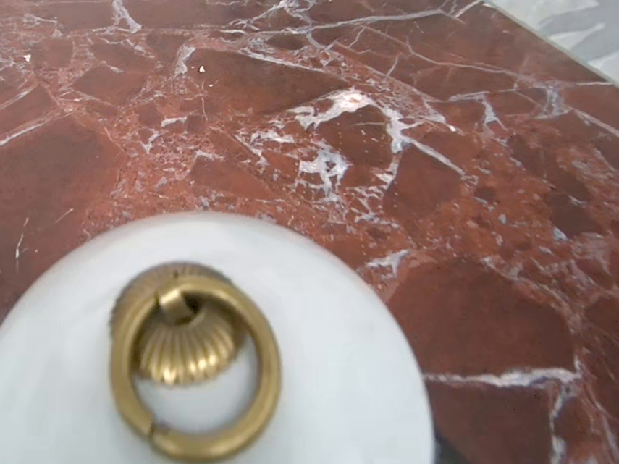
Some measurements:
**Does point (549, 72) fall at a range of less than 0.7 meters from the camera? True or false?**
True

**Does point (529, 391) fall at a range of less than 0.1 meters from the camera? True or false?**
False

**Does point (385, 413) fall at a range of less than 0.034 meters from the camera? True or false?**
False

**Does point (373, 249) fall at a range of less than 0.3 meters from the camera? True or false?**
True

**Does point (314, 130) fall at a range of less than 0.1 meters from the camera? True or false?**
False

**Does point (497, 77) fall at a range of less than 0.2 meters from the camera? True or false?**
False

